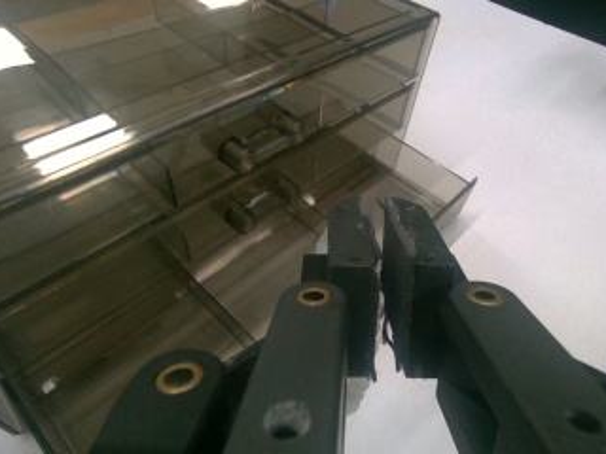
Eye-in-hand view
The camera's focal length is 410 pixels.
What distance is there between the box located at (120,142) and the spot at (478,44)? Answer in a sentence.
I get 41 centimeters.
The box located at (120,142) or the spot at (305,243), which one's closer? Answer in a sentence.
The box located at (120,142) is the nearer one.
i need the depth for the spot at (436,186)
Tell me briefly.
Approximately 24 centimeters.
